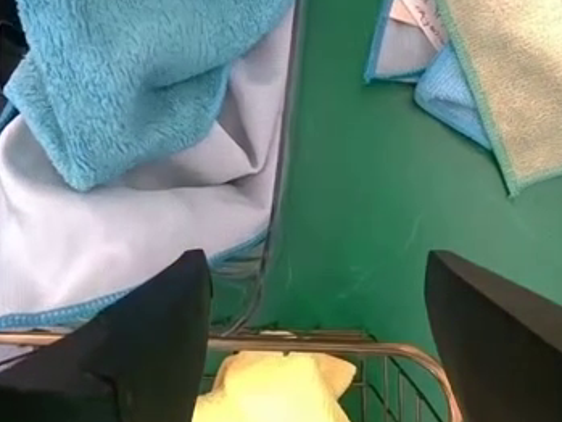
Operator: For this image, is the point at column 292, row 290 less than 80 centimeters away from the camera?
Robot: Yes.
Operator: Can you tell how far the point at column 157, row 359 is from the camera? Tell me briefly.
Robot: 6.9 centimeters or so.
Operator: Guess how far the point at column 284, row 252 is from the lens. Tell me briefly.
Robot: Estimated at 30.9 centimeters.
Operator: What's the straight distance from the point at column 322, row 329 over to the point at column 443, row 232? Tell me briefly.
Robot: Estimated: 8.8 centimeters.
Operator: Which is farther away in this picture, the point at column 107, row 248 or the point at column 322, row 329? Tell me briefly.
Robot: The point at column 322, row 329 lies farther out.
